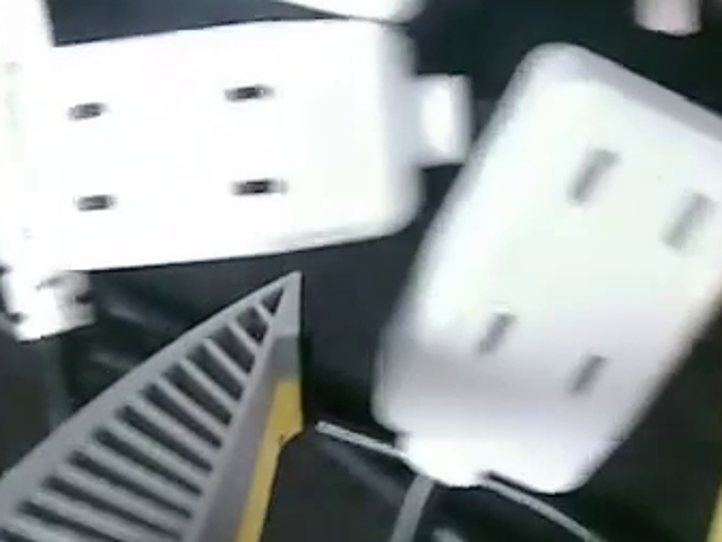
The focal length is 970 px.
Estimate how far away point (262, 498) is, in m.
0.105
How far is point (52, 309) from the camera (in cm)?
13.6
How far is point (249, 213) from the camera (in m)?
0.125
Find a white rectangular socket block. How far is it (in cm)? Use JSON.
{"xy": [598, 189], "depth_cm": 10.7}
